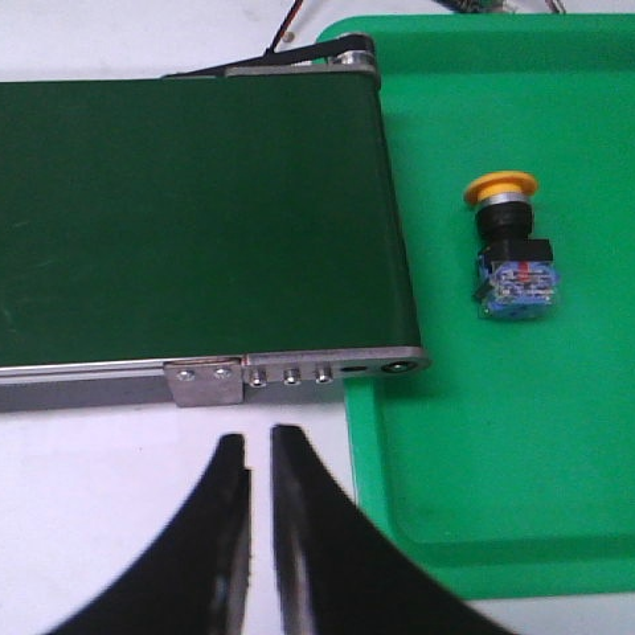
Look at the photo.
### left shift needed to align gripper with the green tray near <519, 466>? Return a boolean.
false

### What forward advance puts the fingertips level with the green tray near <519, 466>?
It's 6.9 in.

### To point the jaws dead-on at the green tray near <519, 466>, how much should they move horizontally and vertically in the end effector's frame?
The gripper should go 4.9 in to the right and 4.6 in down.

